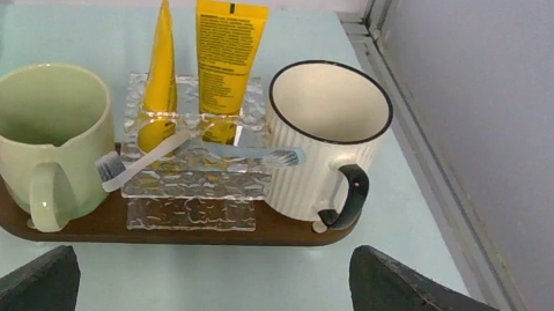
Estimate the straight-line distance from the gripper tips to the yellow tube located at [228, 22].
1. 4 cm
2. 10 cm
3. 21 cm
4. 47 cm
3.

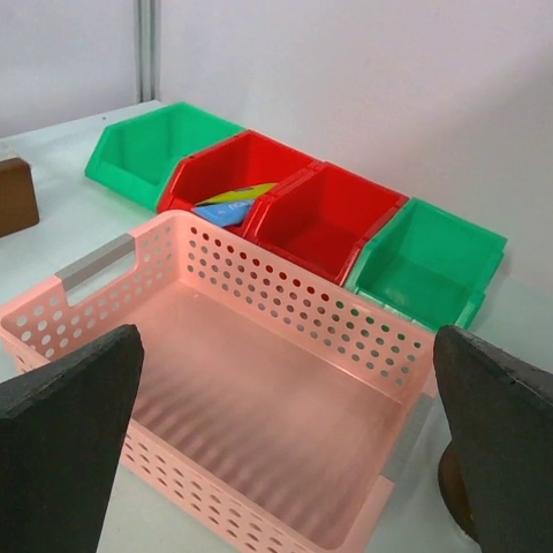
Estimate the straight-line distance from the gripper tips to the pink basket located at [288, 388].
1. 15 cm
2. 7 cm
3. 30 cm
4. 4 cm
3.

